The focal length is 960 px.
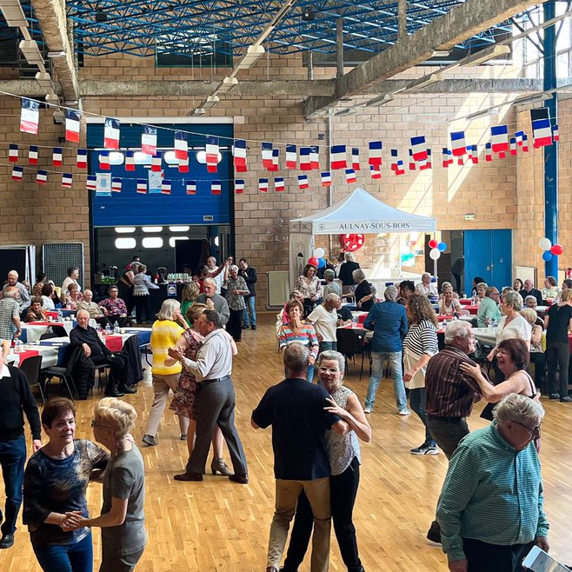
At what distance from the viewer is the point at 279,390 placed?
524 centimetres

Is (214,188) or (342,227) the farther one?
(214,188)

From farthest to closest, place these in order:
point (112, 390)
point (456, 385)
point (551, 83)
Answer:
1. point (551, 83)
2. point (112, 390)
3. point (456, 385)

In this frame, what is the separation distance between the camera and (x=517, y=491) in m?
3.64

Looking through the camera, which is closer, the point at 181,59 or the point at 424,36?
the point at 424,36

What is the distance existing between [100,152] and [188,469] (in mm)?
14779

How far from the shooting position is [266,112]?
77.1 ft

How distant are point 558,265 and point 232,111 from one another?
28.2 ft

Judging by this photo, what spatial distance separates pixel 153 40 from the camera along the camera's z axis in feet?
73.8

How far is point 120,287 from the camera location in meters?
19.8

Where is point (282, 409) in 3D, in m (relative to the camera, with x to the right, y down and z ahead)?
(-0.02, 0.66, 5.17)

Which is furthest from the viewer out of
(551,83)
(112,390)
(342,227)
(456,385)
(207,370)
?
(551,83)

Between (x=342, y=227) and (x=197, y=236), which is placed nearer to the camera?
(x=342, y=227)

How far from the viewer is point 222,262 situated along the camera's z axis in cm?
2314

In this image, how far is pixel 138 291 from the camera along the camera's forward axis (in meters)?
18.3

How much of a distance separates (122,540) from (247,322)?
15.3m

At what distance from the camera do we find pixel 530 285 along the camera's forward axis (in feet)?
68.1

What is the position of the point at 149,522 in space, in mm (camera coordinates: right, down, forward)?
(-970, 1670, 6900)

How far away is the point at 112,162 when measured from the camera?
56.2ft

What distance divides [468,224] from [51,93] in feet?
35.6

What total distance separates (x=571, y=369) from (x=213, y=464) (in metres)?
5.48

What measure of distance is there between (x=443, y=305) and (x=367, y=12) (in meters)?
9.08

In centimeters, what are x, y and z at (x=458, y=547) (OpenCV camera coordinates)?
(65, 98, 364)
